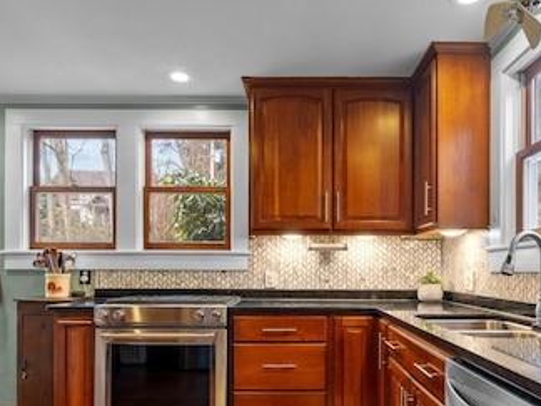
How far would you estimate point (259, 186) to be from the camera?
10.7 feet

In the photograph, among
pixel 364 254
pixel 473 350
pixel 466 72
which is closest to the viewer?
pixel 473 350

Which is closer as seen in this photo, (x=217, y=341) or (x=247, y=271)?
(x=217, y=341)

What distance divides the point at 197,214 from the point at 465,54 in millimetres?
2100

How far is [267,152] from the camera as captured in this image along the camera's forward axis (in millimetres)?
3286

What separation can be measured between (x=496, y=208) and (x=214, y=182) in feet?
6.58

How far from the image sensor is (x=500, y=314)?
2.40 meters

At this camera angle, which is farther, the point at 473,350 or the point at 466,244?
the point at 466,244

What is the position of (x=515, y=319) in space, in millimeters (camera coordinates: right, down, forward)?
(1156, 553, 2201)

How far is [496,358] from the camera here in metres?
1.20

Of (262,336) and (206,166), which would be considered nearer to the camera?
(262,336)

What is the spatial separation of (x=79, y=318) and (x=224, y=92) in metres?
1.83

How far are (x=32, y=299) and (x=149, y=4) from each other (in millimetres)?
2028

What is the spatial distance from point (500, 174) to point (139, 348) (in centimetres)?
228

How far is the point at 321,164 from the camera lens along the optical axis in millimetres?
3254

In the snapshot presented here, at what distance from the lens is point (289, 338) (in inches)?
113

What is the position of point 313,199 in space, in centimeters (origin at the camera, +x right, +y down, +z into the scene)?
(29, -1, 324)

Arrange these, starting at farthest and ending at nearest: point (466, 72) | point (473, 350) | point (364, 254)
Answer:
point (364, 254) > point (466, 72) > point (473, 350)

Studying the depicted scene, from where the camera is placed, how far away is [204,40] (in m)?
2.86

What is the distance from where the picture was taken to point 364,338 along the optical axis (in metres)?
2.82

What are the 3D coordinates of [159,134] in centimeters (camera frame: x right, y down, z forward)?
(-83, -50, 383)

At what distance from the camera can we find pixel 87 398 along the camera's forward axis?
295cm

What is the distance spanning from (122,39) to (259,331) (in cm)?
182
